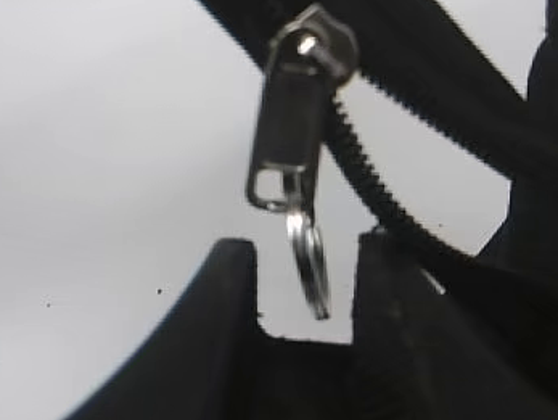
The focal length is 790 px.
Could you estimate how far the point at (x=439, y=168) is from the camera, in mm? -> 340 mm
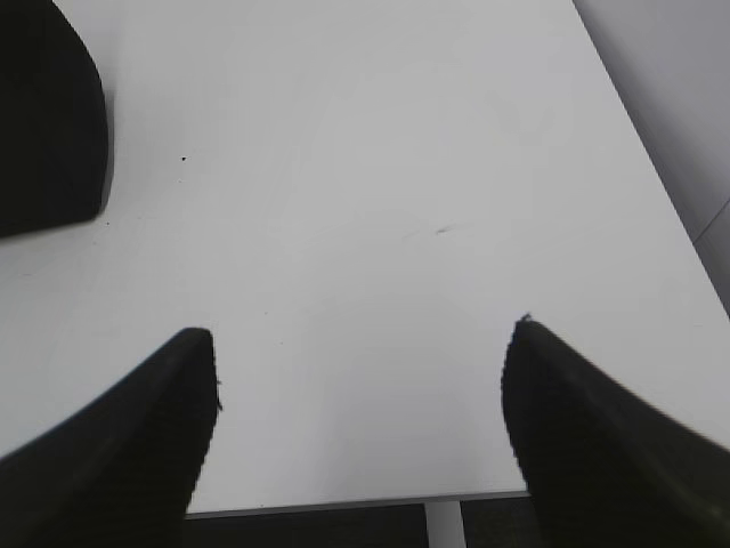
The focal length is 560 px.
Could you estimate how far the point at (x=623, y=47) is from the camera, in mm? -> 512 mm
